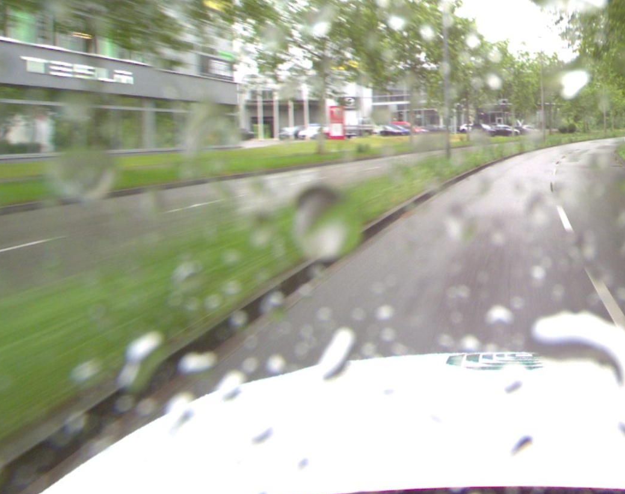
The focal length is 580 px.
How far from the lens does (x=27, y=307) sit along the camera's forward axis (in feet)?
13.6

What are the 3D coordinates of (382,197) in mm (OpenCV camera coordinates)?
(1357, -906, 11393)

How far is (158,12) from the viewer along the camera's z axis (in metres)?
20.4

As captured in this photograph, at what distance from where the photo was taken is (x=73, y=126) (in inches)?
1220

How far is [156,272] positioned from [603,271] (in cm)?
454

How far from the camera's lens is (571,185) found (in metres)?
16.0

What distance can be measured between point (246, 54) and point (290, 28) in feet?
20.8

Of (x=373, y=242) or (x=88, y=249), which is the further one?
(x=88, y=249)

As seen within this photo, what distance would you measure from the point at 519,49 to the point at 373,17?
4832 centimetres

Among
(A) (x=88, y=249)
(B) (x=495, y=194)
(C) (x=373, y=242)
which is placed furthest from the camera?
(B) (x=495, y=194)

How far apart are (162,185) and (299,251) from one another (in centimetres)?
1240

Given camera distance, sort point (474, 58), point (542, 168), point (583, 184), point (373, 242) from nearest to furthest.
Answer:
point (373, 242) < point (583, 184) < point (542, 168) < point (474, 58)

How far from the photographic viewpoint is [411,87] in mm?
45289

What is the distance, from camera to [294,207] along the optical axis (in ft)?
32.8

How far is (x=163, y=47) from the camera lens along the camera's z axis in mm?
23237

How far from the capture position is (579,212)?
10278 millimetres

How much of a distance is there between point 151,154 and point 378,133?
33.7m

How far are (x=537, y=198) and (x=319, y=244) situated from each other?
24.6 feet

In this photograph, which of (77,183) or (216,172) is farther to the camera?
(216,172)

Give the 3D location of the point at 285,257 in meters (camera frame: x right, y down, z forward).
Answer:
(-0.22, 0.09, 6.61)

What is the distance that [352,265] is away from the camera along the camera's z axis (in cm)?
720

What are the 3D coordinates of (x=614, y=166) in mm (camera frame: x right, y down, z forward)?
(12976, -3101, 23054)

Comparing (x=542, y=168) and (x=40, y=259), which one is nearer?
(x=40, y=259)
